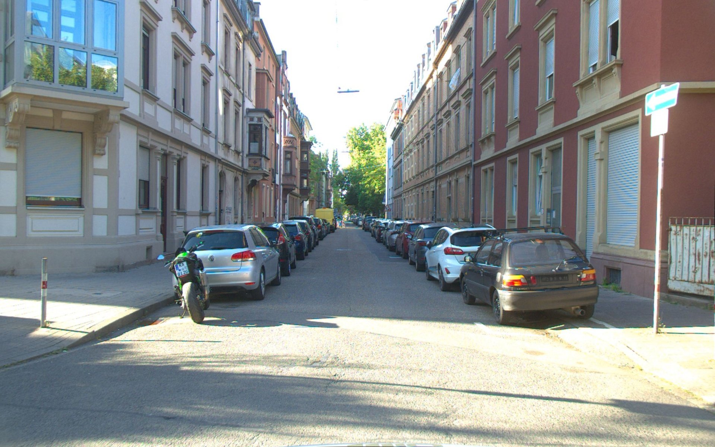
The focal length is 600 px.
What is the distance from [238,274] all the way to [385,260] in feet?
39.2

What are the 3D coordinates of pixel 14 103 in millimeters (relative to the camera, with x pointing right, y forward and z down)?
(-7697, 13254, -2448)

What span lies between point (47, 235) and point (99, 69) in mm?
3929

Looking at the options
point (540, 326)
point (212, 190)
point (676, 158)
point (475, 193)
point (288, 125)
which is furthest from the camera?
point (288, 125)

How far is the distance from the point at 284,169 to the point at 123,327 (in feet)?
152

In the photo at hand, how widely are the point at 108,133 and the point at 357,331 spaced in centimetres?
977

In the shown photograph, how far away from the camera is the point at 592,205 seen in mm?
15499

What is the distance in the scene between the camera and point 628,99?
506 inches

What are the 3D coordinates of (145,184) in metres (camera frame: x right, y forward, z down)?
(-6.75, 18.62, -1.04)

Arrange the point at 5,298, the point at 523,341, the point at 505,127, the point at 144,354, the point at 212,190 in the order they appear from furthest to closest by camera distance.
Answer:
the point at 212,190
the point at 505,127
the point at 5,298
the point at 523,341
the point at 144,354

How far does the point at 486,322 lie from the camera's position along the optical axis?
9870 mm

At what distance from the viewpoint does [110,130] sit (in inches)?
582

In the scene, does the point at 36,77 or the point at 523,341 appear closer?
the point at 523,341

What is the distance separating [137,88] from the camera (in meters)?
16.8

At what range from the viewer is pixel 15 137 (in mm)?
13785

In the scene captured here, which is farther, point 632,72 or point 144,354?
point 632,72

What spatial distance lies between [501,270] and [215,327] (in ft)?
14.8

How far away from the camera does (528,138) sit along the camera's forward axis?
20.4 meters

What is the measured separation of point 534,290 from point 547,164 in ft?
33.1

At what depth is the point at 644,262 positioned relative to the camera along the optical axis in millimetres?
12169

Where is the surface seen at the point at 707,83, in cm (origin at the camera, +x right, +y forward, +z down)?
(653, 1143, -246)

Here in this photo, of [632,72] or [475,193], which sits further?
[475,193]

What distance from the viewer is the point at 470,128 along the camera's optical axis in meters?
30.4
